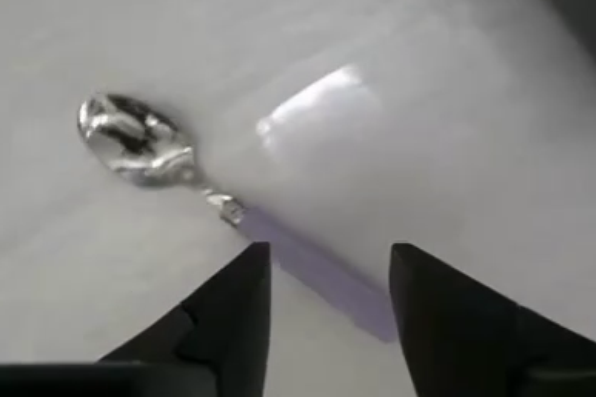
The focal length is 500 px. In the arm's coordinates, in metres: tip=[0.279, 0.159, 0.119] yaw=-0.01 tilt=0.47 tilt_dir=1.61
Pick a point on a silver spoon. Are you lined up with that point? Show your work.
Silver spoon: pixel (145, 150)
Spot straight below the gripper: (316, 253)
Offset right in the picture ≈ -0.070 m
Offset up in the picture ≈ 0.043 m
Picture right, in the arm's axes = (cos(yaw), sin(yaw)) = (cos(-0.01), sin(-0.01)) = (1.000, -0.010)
Picture up, in the arm's axes = (-sin(yaw), cos(yaw)) = (0.010, 1.000)
Move = offset right × picture right + offset up × picture up = -0.070 × (1.000, -0.010) + 0.043 × (0.010, 1.000) = (-0.070, 0.044) m
Goal = tip + move = (0.279, 0.159) + (-0.070, 0.044) = (0.209, 0.203) m
Distance to move = √((-0.070)² + 0.044²) = 0.083 m
Lined up (within 0.02 m)? 0.083 ≥ 0.02, so no
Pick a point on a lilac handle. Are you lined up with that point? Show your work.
Lilac handle: pixel (322, 273)
Spot straight below the gripper: (316, 253)
Offset right in the picture ≈ 0.003 m
Offset up in the picture ≈ -0.008 m
Picture right, in the arm's axes = (cos(yaw), sin(yaw)) = (cos(-0.01), sin(-0.01)) = (1.000, -0.010)
Picture up, in the arm's axes = (-sin(yaw), cos(yaw)) = (0.010, 1.000)
Move = offset right × picture right + offset up × picture up = 0.003 × (1.000, -0.010) + (-0.008) × (0.010, 1.000) = (0.003, -0.008) m
Goal = tip + move = (0.279, 0.159) + (0.003, -0.008) = (0.282, 0.151) m
Distance to move = √(0.003² + (-0.008)²) = 0.009 m
Lined up (within 0.02 m)? 0.009 < 0.02, so yes
